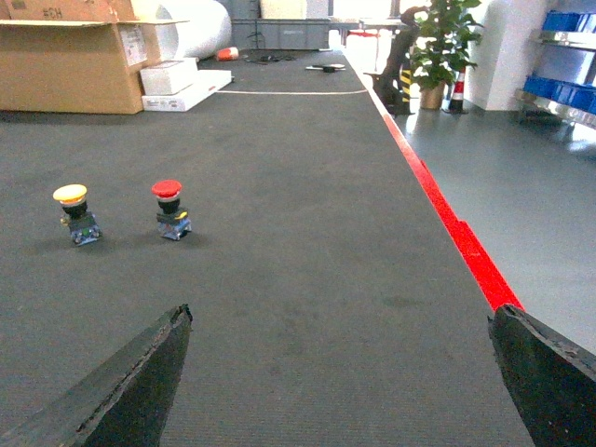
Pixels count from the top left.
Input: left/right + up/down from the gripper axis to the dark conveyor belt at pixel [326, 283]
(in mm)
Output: right by 13 mm; down by 210 mm
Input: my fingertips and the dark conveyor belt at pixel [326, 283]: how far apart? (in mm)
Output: 353 mm
